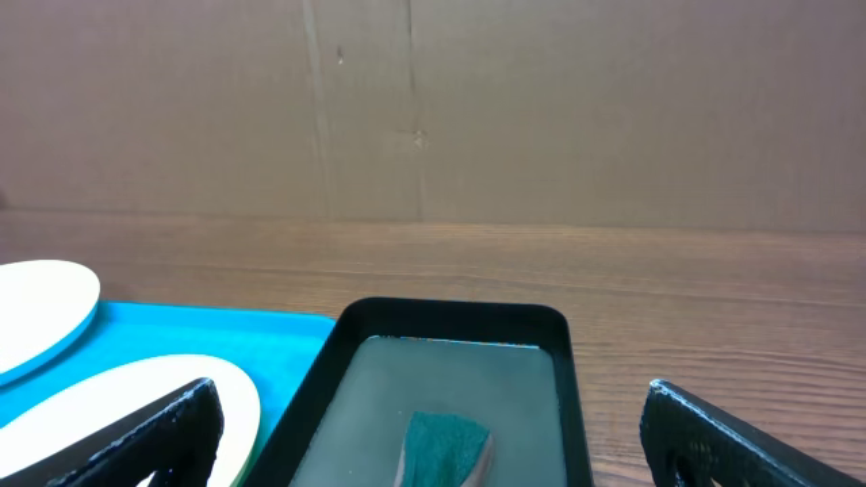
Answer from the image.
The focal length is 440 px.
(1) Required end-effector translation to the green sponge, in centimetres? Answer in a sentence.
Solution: The move that takes the tool tip to the green sponge, in its own frame, is 1.0 cm right, 15.1 cm down and 11.2 cm forward.
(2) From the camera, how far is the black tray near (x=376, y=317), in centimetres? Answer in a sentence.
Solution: The distance from the camera to the black tray is 39.3 cm.
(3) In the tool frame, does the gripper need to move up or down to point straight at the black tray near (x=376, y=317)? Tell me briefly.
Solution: You'd move down.
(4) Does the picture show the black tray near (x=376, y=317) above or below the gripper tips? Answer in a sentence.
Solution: In the picture, the black tray near (x=376, y=317) is above the gripper tips.
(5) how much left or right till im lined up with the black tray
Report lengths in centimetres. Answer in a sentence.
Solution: The left-right offset of the black tray with respect to the end effector is 4.8 cm left.
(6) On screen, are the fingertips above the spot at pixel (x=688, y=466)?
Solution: Yes.
